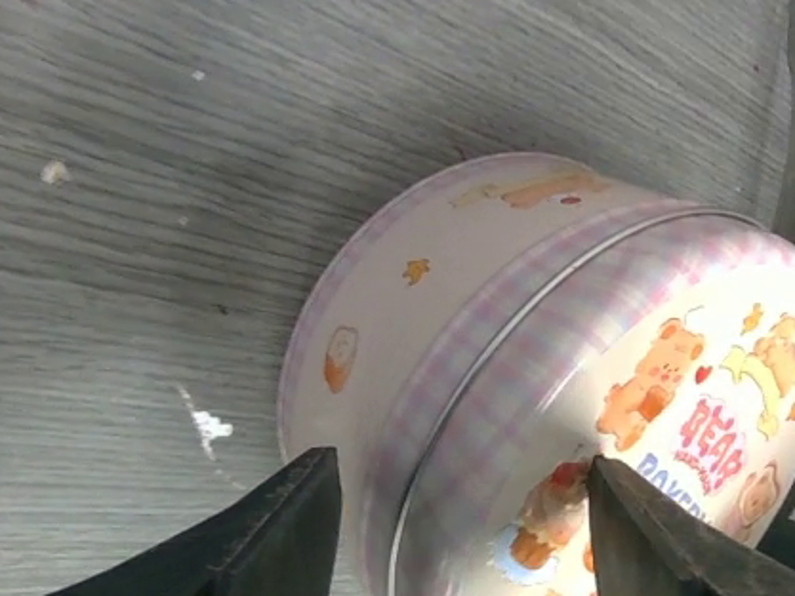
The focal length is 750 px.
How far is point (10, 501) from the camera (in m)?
0.169
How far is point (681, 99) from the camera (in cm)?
22.2
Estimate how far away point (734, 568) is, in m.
0.090
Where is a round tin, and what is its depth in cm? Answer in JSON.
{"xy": [536, 313], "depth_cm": 13.8}
